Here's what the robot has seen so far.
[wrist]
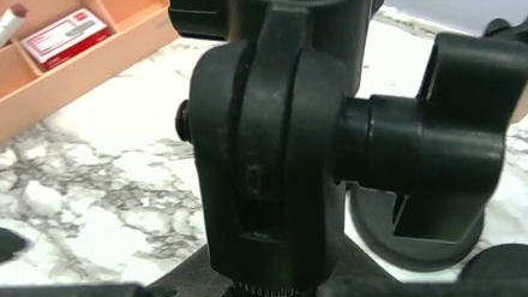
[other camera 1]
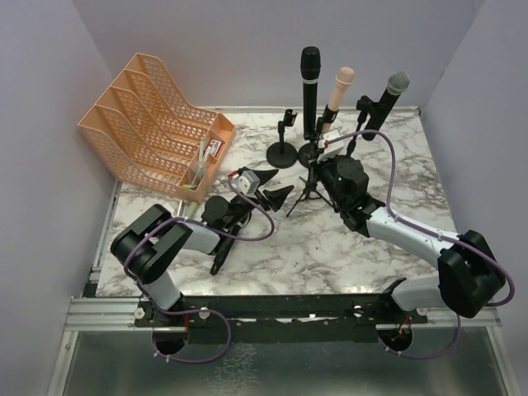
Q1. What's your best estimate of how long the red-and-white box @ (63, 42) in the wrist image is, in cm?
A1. 7.0

